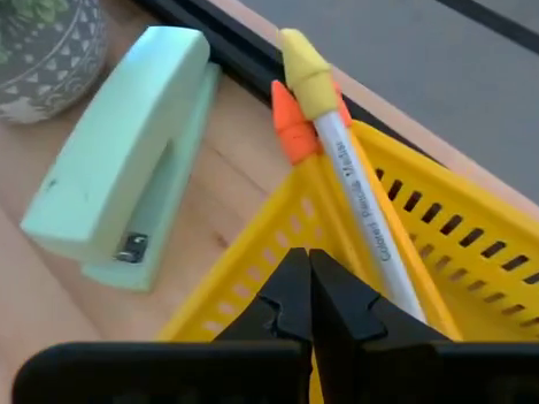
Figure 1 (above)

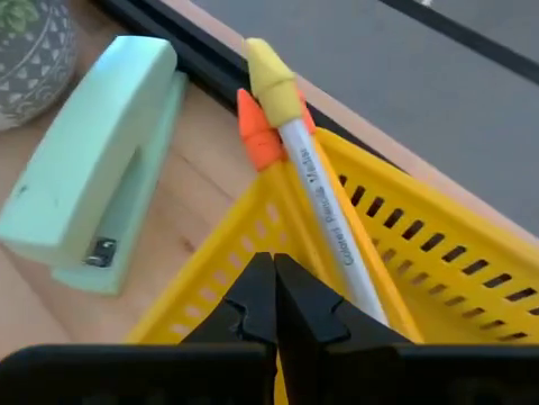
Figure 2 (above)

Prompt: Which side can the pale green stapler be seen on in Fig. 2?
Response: left

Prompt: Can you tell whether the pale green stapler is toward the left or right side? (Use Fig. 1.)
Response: left

